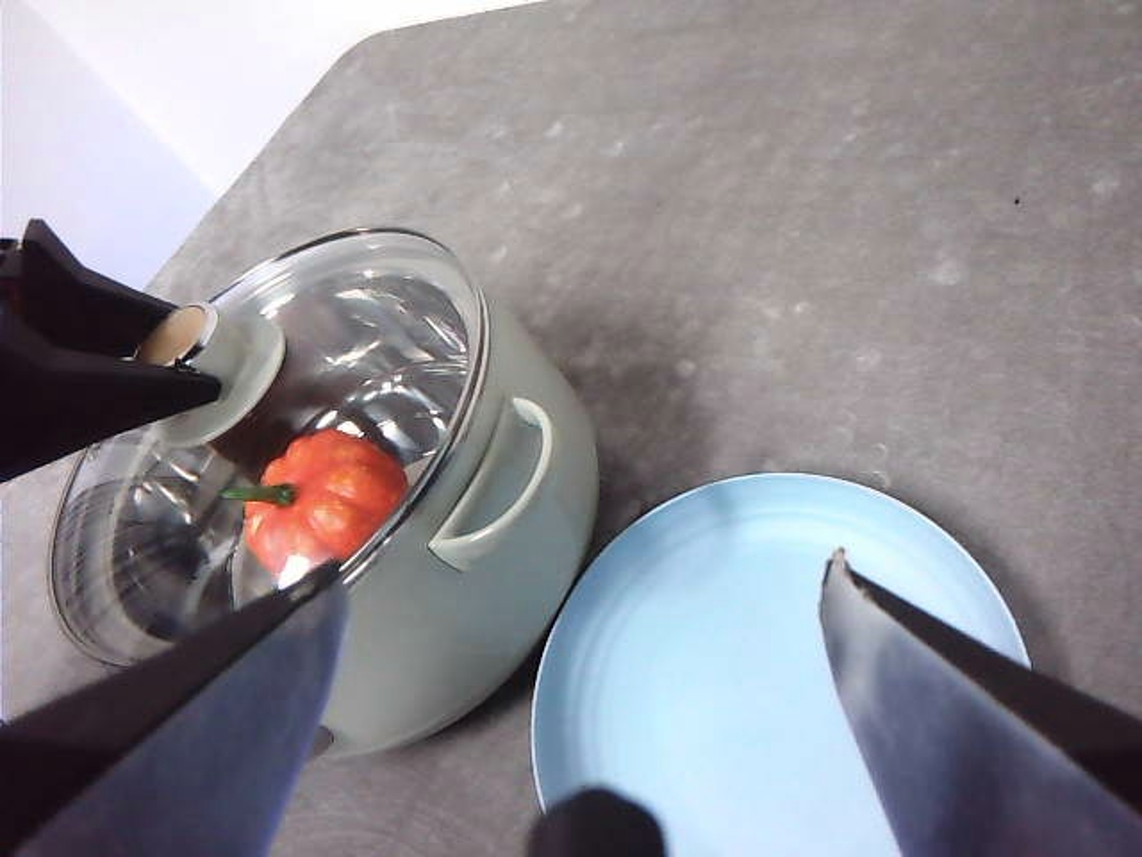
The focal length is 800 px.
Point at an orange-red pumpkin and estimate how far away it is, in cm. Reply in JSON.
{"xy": [325, 495], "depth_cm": 37.6}
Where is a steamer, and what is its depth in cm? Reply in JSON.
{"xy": [484, 609], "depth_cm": 34.0}
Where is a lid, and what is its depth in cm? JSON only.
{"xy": [384, 349], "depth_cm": 45.6}
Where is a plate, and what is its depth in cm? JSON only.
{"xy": [750, 663], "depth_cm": 35.3}
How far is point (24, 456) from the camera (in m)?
0.283
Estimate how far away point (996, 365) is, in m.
0.381
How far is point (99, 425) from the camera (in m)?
0.297
